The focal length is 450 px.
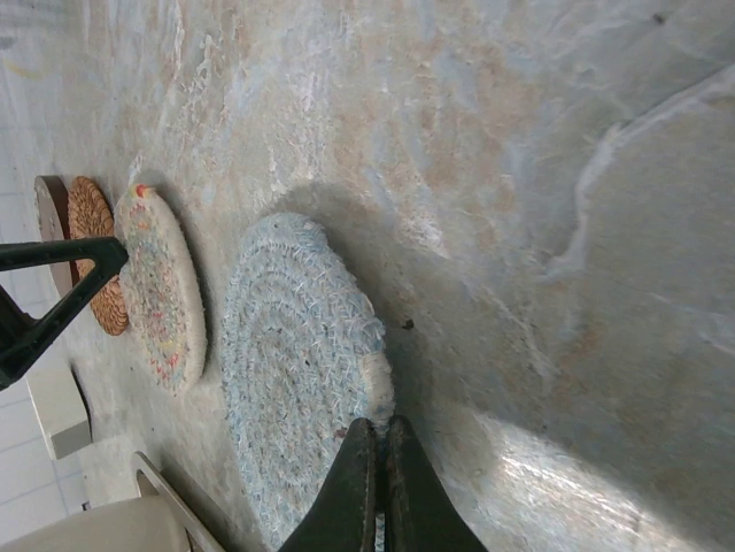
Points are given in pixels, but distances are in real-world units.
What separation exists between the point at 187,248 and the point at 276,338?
84 millimetres

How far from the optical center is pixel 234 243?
0.163 meters

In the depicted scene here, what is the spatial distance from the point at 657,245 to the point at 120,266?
0.807 feet

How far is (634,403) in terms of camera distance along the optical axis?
7.3 centimetres

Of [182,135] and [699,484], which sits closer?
[699,484]

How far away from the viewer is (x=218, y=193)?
6.47 inches

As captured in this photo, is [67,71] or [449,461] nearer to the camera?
[449,461]

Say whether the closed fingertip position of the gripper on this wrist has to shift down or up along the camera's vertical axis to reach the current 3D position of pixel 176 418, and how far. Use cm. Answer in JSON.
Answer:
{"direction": "down", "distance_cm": 4.7}

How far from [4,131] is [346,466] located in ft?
2.191

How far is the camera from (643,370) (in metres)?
0.071

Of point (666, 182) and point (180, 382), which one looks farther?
point (180, 382)

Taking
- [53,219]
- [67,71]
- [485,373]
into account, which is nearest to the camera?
[485,373]

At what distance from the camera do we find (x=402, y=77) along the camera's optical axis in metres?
0.094

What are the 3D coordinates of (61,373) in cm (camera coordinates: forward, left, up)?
(50.9, 35.5, -11.0)

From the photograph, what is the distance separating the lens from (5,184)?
0.601 meters

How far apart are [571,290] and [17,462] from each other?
84.0 cm

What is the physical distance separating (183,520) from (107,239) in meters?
0.168

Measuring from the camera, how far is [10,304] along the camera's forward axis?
22.3 centimetres

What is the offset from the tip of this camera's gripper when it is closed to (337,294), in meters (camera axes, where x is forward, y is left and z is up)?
(0.007, 0.010, 0.031)

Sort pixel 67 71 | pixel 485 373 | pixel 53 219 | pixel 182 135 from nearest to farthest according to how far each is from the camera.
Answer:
pixel 485 373 → pixel 182 135 → pixel 67 71 → pixel 53 219

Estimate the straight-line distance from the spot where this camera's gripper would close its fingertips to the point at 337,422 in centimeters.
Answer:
1.7

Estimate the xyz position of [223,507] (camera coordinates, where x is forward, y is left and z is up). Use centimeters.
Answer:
(23.3, 7.7, -12.0)

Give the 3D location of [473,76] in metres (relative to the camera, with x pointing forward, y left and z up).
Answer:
(0.082, -0.019, 0.037)

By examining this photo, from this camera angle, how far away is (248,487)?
16.0cm

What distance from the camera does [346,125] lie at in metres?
0.109

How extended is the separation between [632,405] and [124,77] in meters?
0.240

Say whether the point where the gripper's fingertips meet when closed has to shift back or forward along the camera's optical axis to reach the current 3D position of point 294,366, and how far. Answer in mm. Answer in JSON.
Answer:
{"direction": "forward", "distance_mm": 27}
